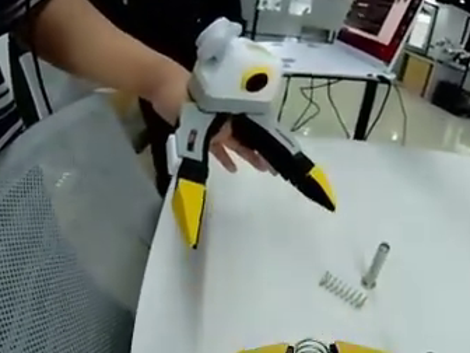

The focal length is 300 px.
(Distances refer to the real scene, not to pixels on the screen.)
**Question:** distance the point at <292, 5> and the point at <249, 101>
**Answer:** Around 5.58 metres

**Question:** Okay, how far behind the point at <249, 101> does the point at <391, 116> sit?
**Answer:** Around 2.95 metres

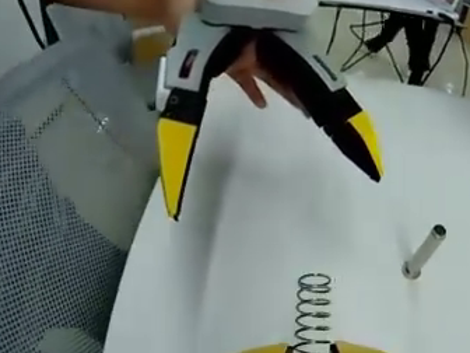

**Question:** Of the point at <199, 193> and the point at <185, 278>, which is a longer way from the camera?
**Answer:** The point at <199, 193>

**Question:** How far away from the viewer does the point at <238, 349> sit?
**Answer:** Around 0.18 metres

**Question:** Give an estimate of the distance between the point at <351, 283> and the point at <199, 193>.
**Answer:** Around 0.16 metres

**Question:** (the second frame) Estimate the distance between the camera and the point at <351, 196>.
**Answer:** Around 0.27 metres

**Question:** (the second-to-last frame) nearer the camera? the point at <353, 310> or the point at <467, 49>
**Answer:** The point at <353, 310>

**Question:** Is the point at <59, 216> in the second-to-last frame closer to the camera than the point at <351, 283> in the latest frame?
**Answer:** No

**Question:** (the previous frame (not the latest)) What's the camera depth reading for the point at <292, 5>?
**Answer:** Around 4.79 metres

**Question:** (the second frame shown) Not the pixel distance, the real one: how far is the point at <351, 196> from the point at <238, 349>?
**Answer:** Around 0.18 metres

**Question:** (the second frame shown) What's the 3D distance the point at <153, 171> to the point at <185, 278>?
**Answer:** Around 0.14 metres

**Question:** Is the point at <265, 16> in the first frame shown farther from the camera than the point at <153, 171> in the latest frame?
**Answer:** Yes

